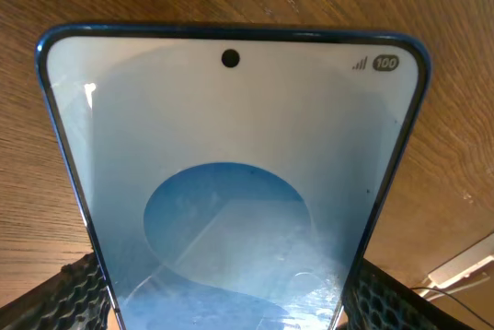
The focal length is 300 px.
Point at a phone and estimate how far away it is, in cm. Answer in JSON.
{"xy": [234, 128], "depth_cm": 6.1}
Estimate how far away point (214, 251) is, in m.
0.079
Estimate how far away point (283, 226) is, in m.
0.075
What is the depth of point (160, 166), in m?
0.066
